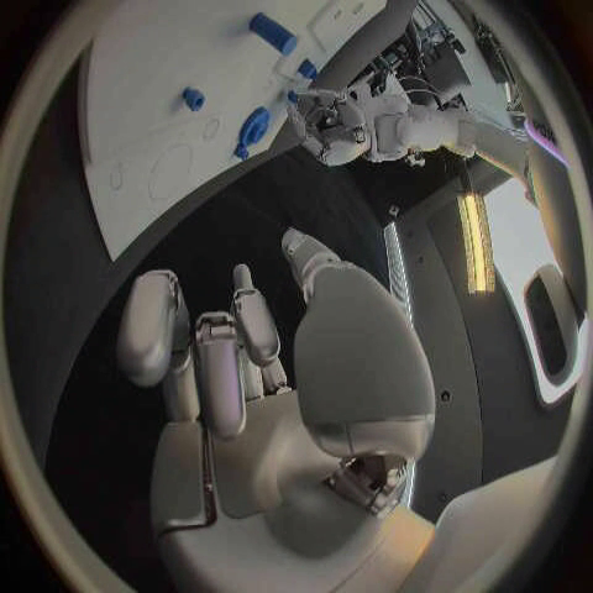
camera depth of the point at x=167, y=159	13.3cm.
